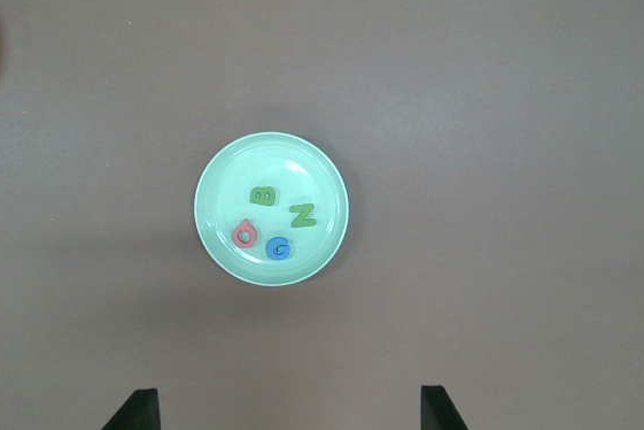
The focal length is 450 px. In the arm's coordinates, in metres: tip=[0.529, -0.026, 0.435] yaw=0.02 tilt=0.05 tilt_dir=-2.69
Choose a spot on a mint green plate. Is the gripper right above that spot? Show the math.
Mint green plate: at (272, 208)
Going straight down, the gripper lands at: (321, 233)
Gap right in the image ≈ -0.065 m
Gap up in the image ≈ 0.034 m
Image right, in the arm's axes = (cos(yaw), sin(yaw)) = (cos(0.02), sin(0.02)) = (1.000, 0.020)
Image up, in the arm's axes = (-sin(yaw), cos(yaw)) = (-0.020, 1.000)
Move = gap right × image right + gap up × image up = -0.065 × (1.000, 0.020) + 0.034 × (-0.020, 1.000) = (-0.066, 0.033) m
Goal = tip + move = (0.529, -0.026) + (-0.066, 0.033) = (0.463, 0.007) m
Distance to move = √((-0.066)² + 0.033²) = 0.074 m
Lined up (within 0.02 m)? 0.074 ≥ 0.02, so no
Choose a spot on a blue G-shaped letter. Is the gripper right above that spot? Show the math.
Blue G-shaped letter: at (277, 247)
Going straight down, the gripper lands at: (321, 233)
Gap right in the image ≈ -0.060 m
Gap up in the image ≈ -0.018 m
Image right, in the arm's axes = (cos(yaw), sin(yaw)) = (cos(0.02), sin(0.02)) = (1.000, 0.020)
Image up, in the arm's axes = (-sin(yaw), cos(yaw)) = (-0.020, 1.000)
Move = gap right × image right + gap up × image up = -0.060 × (1.000, 0.020) + (-0.018) × (-0.020, 1.000) = (-0.060, -0.019) m
Goal = tip + move = (0.529, -0.026) + (-0.060, -0.019) = (0.469, -0.045) m
Distance to move = √((-0.060)² + (-0.019)²) = 0.063 m
Lined up (within 0.02 m)? 0.063 ≥ 0.02, so no
